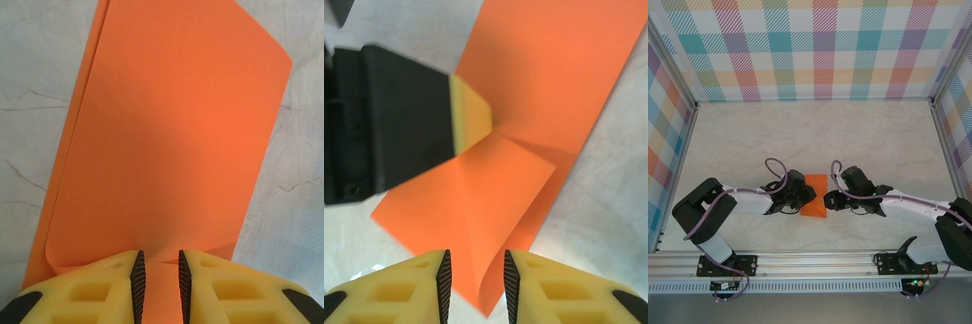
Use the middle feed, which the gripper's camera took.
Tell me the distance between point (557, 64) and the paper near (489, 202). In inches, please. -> 3.3 inches
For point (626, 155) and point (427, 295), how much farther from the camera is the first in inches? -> 2.4 inches
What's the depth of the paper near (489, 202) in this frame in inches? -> 6.1 inches
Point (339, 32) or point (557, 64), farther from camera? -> Point (339, 32)
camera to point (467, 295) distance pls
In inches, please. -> 6.2 inches
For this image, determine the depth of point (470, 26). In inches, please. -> 6.7 inches
